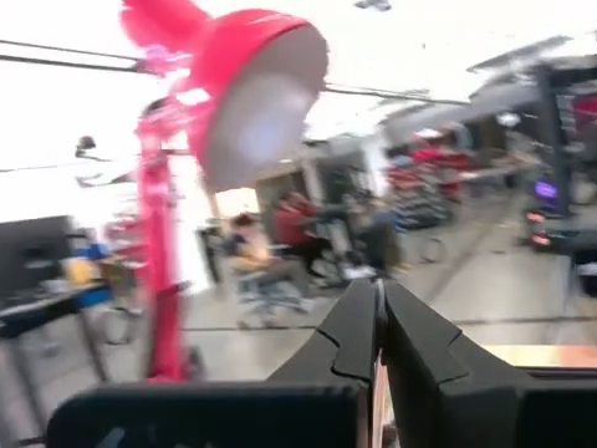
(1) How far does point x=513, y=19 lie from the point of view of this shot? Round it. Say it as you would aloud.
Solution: four hundred twenty-five centimetres
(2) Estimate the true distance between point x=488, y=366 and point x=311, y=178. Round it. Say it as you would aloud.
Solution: four hundred thirty-four centimetres
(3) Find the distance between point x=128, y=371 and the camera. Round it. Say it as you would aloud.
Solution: three hundred forty-five centimetres
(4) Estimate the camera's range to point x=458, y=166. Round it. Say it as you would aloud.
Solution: four hundred ninety-eight centimetres
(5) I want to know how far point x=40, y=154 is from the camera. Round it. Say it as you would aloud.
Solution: four hundred six centimetres
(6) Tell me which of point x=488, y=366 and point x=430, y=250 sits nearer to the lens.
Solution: point x=488, y=366
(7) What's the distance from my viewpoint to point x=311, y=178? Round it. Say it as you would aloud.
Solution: four hundred thirty-six centimetres
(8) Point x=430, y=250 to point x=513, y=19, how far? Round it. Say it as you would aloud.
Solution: two hundred seventy-seven centimetres
